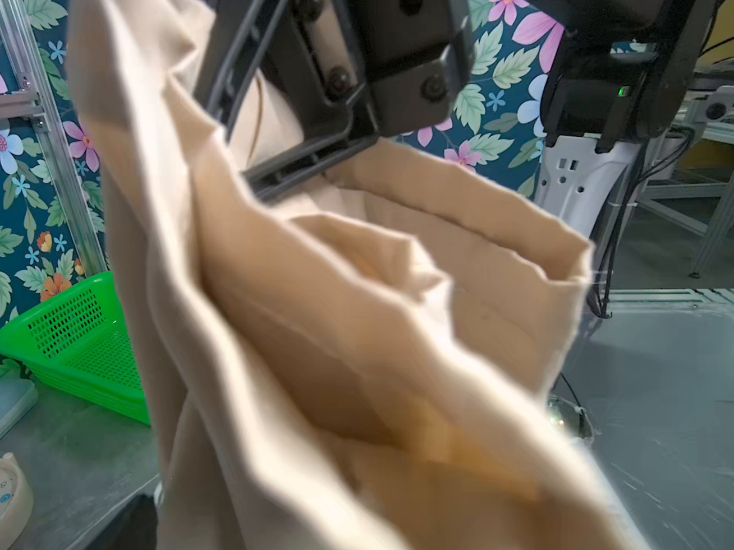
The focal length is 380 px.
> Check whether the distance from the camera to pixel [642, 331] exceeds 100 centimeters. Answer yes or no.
No
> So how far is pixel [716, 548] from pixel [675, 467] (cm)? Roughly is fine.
About 9 centimeters
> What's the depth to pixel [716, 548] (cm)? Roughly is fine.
About 43 centimeters
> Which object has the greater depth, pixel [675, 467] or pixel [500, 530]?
Pixel [675, 467]
